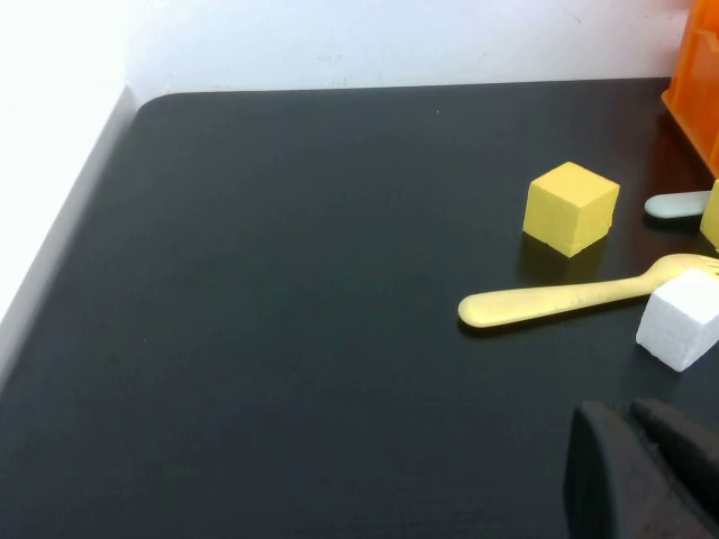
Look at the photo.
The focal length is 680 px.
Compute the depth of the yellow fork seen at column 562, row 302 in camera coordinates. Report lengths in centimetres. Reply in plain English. The estimated depth of the yellow fork seen at column 562, row 302 from the camera is 34.7 centimetres.
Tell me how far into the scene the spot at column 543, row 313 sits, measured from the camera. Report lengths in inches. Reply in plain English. In this image, the depth of the spot at column 543, row 313 is roughly 13.5 inches.
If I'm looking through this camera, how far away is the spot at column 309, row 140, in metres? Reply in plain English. The estimated depth of the spot at column 309, row 140 from the camera is 0.493 metres.
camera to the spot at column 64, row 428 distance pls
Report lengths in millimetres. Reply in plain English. In this image, the depth of the spot at column 64, row 428 is roughly 307 millimetres.
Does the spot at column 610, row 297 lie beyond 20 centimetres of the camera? Yes.
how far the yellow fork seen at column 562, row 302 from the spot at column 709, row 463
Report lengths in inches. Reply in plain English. From the yellow fork seen at column 562, row 302 to the spot at column 709, row 463 it is 10.5 inches.
